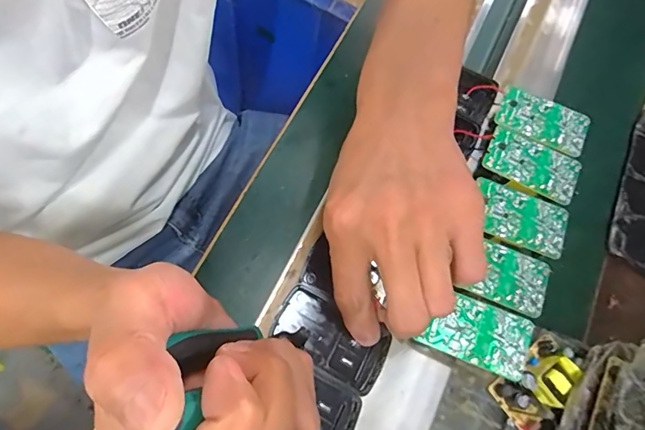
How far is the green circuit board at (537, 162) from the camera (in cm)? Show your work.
Edge pixels: (487, 146), (576, 185)
True size ≈ 6.8 cm
Size in the image = sqrt((576 - 487)^2 + (185 - 146)^2) = 97 px
Focal length ≈ 430 px
Distance from the camera = focal length * true size / size in the image = 430 * 6.8 / 97 = 30.1 cm
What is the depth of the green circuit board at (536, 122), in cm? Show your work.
Edge pixels: (499, 101), (585, 139)
True size ≈ 6.8 cm
Size in the image = sqrt((585 - 499)^2 + (139 - 101)^2) = 94 px
Distance from the camera = focal length * true size / size in the image = 430 * 6.8 / 94 = 31.1 cm
